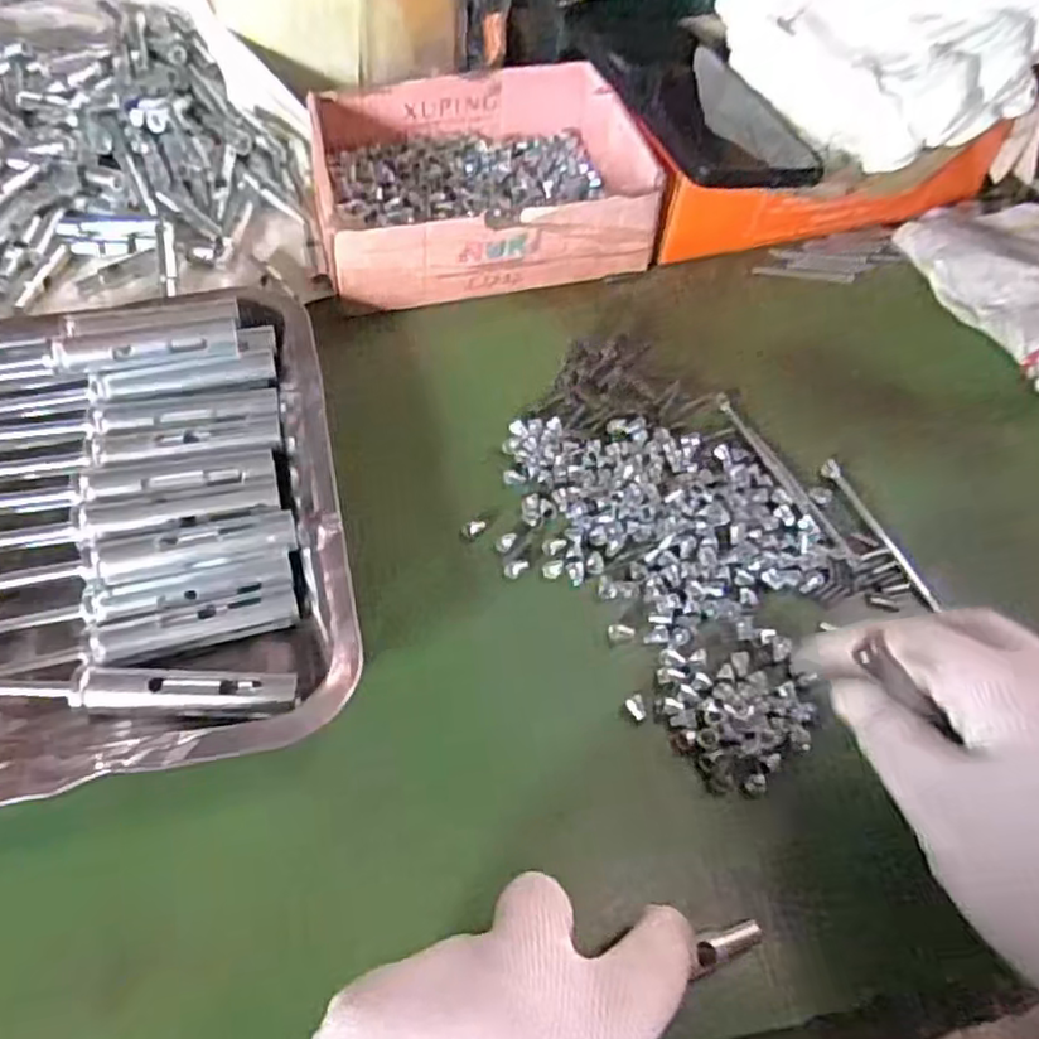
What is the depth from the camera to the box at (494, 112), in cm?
47.5
